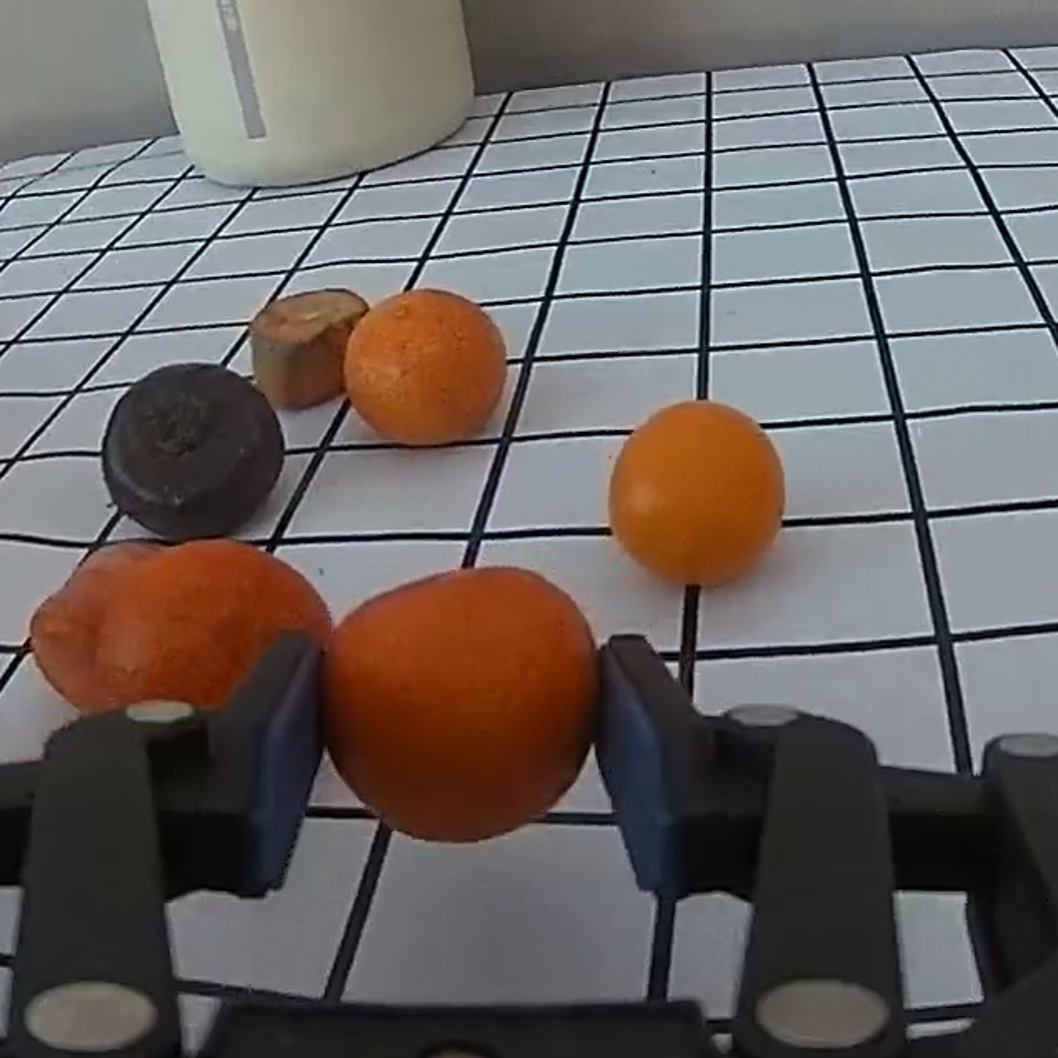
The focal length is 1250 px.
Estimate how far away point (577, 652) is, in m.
0.13
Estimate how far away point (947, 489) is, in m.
0.25
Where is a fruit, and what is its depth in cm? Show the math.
Position in the image: (422, 360)
Edge pixels: (344, 367), (505, 367)
Size in pixels = 505 − 344 = 161 px
Physical size ≈ 3.9 cm
Distance = focal length × physical size / size in pixels = 1250 × 3.9 / 161 = 30.3 cm
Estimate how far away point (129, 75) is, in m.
0.66
